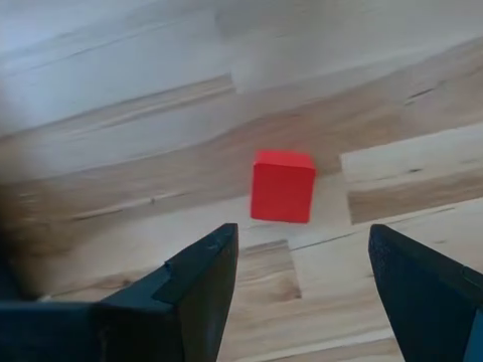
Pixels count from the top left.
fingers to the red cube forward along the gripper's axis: 5 cm
